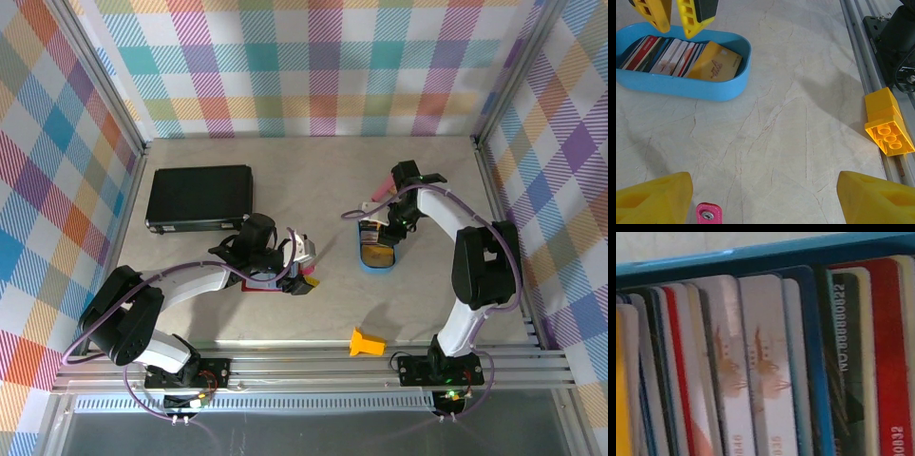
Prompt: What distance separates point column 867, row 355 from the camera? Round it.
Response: 14 cm

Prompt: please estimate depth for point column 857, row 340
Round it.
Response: 14 cm

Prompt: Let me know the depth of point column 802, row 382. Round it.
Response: 13 cm

